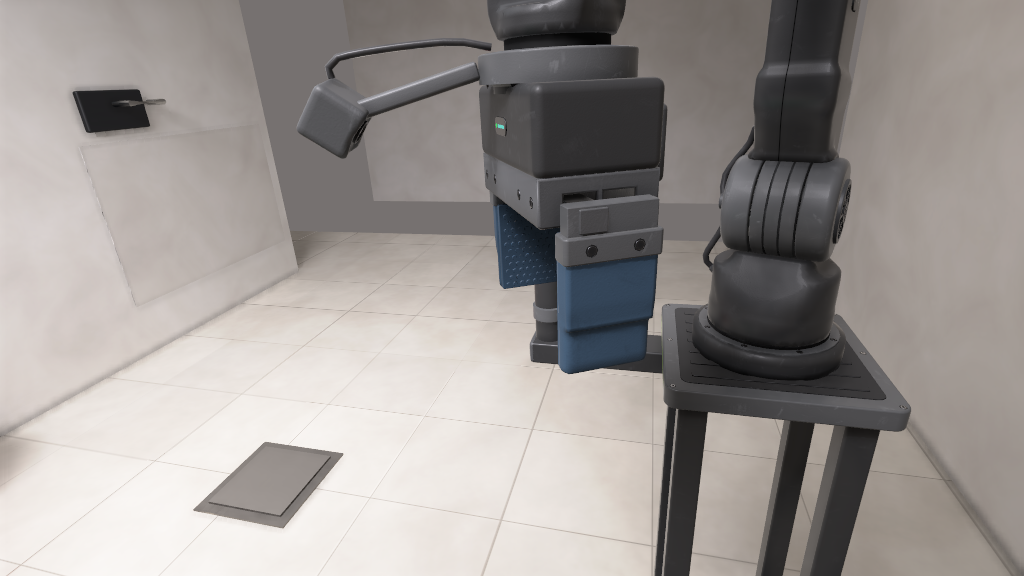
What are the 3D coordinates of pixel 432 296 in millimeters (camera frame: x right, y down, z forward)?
(-475, 51, 3035)

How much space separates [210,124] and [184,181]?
37.8 centimetres

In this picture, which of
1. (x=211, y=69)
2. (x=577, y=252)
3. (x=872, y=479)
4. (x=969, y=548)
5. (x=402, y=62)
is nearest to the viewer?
(x=577, y=252)

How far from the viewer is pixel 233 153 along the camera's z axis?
296.2cm

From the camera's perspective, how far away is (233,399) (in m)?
2.110

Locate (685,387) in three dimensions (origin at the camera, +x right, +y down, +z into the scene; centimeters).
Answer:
(15.2, 8.7, 44.6)

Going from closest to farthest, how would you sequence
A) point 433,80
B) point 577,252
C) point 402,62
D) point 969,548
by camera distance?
point 577,252 < point 433,80 < point 969,548 < point 402,62

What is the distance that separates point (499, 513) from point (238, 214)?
247.0 centimetres

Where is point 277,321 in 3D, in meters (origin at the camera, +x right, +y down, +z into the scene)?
(-1.299, 0.186, 2.813)

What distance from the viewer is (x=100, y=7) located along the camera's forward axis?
2220 mm

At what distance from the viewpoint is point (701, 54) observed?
172.34 inches

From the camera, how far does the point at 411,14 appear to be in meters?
4.853

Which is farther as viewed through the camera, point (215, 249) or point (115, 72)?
point (215, 249)

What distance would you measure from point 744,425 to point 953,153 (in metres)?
1.086

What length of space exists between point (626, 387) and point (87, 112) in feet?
8.372

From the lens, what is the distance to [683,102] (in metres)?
4.552

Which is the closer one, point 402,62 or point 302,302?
point 302,302

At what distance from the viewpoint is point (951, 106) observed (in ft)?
5.293

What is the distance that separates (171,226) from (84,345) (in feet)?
2.268

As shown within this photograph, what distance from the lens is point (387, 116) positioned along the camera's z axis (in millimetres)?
5296

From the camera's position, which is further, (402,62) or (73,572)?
(402,62)

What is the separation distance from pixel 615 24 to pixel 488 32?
5.079 meters

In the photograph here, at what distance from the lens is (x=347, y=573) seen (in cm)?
132.3
